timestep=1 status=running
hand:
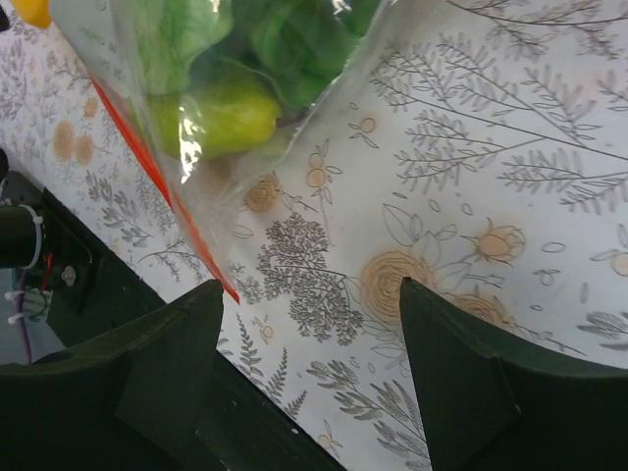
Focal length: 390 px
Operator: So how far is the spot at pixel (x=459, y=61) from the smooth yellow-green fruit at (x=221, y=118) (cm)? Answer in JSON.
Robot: {"answer_cm": 11.7}
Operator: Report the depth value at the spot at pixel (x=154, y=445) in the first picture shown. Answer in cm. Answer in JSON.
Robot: {"answer_cm": 8.7}
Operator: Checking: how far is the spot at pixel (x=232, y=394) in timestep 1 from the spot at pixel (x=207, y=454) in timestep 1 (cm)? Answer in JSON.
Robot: {"answer_cm": 5.4}
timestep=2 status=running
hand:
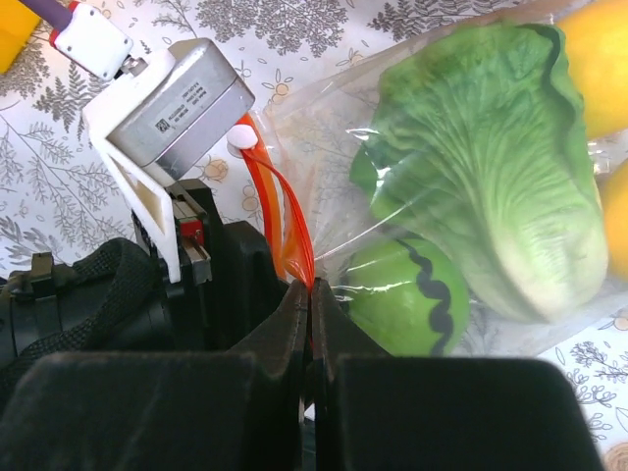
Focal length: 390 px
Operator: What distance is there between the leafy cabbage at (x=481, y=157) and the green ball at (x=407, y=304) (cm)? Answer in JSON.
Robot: {"answer_cm": 8.3}
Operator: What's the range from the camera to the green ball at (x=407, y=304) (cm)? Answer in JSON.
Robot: {"answer_cm": 20.5}
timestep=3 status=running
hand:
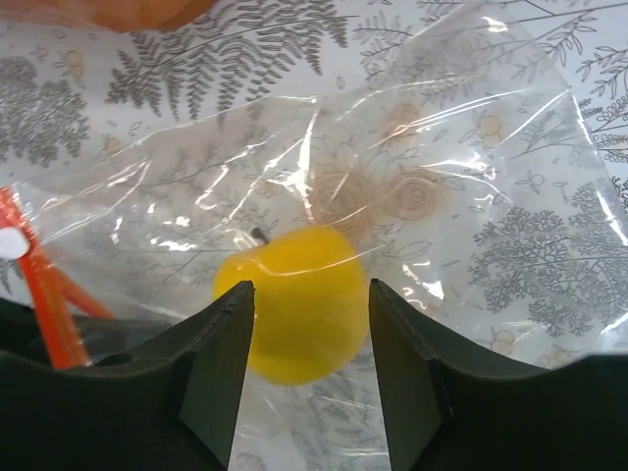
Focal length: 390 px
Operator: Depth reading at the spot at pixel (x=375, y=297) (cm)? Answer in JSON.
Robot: {"answer_cm": 13.3}
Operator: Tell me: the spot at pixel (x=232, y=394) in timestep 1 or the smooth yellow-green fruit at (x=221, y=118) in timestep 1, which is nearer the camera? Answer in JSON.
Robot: {"answer": "smooth yellow-green fruit at (x=221, y=118) in timestep 1"}
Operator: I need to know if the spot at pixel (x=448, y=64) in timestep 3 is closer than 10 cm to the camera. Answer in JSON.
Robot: {"answer": false}
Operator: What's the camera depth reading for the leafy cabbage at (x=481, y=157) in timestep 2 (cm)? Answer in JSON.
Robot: {"answer_cm": 18.6}
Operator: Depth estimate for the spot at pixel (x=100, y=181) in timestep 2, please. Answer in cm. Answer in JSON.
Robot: {"answer_cm": 31.8}
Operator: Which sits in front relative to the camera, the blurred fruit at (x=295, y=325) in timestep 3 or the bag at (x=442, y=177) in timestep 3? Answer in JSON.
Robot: {"answer": "blurred fruit"}
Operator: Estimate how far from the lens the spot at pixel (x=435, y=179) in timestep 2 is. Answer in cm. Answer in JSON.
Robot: {"answer_cm": 20.0}
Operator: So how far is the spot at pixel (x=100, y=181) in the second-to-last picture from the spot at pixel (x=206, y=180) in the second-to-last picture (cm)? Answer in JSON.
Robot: {"answer_cm": 9.3}
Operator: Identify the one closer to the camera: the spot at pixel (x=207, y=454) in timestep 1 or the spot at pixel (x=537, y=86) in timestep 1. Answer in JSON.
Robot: {"answer": "spot at pixel (x=537, y=86) in timestep 1"}
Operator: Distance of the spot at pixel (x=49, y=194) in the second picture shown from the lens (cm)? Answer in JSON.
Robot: {"answer_cm": 32.5}
